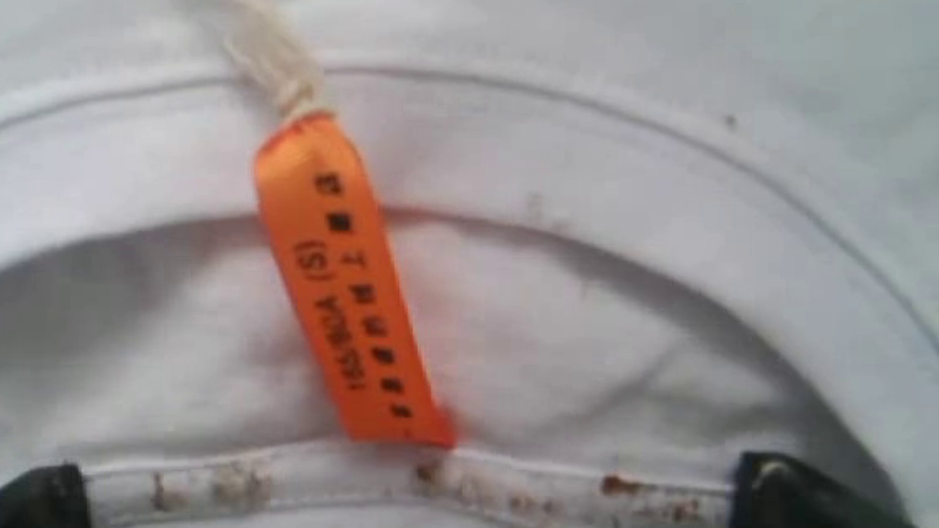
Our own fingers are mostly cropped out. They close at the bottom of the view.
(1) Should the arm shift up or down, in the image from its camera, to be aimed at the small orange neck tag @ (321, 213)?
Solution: Up.
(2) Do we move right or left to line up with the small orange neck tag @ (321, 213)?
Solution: Left.
